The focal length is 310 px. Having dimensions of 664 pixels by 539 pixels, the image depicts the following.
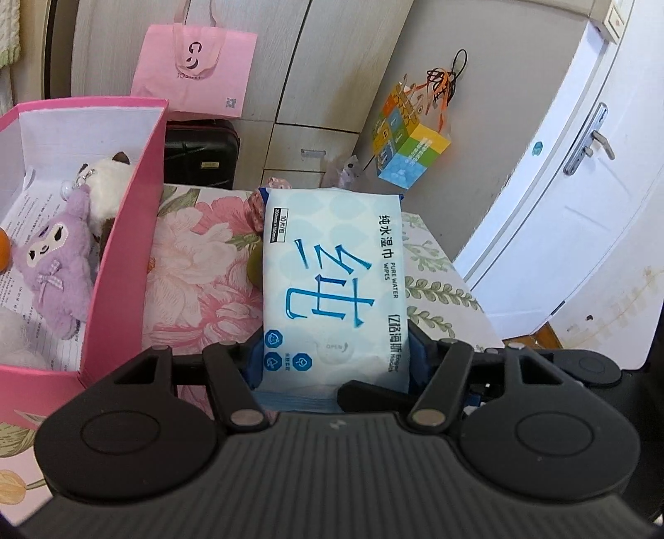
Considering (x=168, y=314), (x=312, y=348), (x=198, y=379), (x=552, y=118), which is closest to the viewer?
(x=198, y=379)

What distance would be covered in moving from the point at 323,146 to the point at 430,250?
833 millimetres

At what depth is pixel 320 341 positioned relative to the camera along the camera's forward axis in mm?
126

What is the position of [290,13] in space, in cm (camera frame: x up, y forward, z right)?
(71.7, 70.1, -13.3)

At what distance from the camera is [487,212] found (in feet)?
2.124

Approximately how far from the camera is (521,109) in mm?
534

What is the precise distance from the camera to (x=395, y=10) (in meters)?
0.787

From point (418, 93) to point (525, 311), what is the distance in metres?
0.982

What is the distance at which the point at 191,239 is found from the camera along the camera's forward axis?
0.281 m

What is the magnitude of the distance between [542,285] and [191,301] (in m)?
1.197

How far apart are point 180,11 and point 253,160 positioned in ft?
1.959

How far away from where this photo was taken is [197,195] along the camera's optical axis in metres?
0.329

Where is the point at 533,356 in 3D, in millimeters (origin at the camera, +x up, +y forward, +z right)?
(-33, 83, 66)

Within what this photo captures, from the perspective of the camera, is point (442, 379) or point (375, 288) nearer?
point (442, 379)

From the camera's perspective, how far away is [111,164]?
0.703 feet

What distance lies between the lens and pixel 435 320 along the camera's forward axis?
0.311 metres

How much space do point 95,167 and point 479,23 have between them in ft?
2.984

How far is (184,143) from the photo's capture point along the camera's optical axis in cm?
68.2

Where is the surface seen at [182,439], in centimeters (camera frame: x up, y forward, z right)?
(-3.8, 5.0, -3.2)

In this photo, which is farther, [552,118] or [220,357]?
[552,118]

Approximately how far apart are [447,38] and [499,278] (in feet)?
2.480

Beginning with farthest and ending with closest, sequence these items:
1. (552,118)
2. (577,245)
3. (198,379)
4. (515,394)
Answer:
(577,245), (552,118), (198,379), (515,394)
